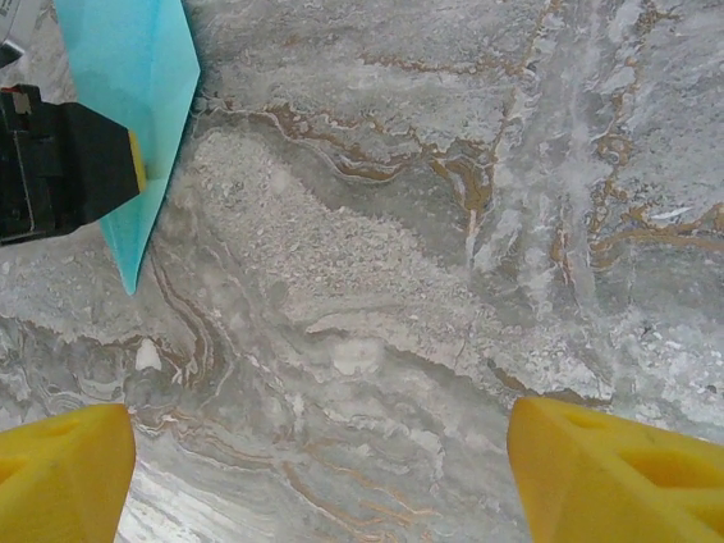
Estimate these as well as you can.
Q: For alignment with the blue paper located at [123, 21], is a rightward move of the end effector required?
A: Nope
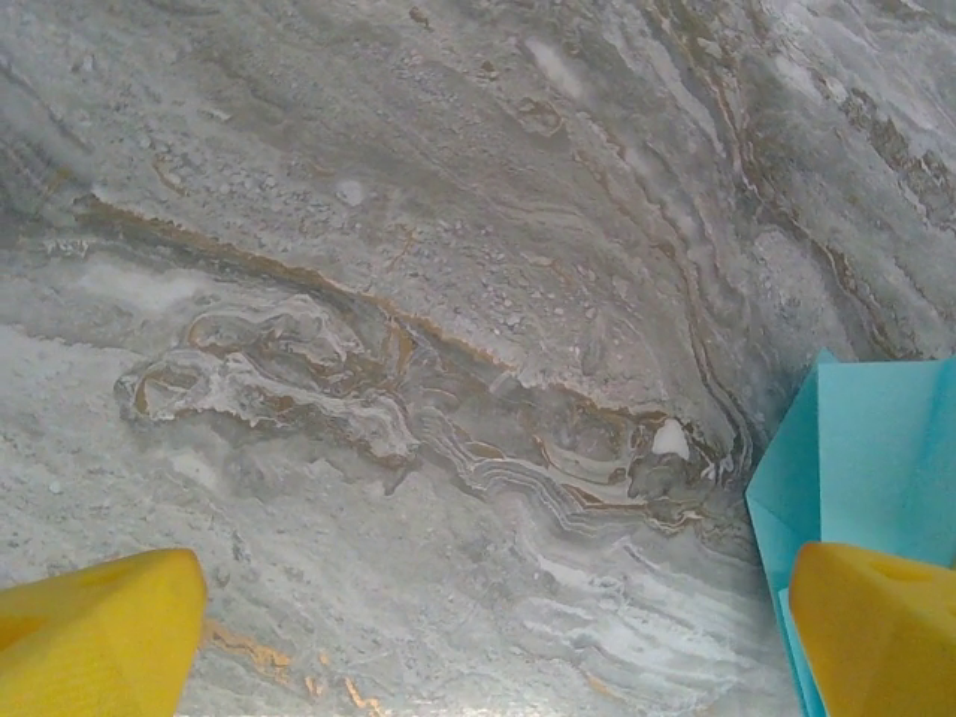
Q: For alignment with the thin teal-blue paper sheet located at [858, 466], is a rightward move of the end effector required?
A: Yep
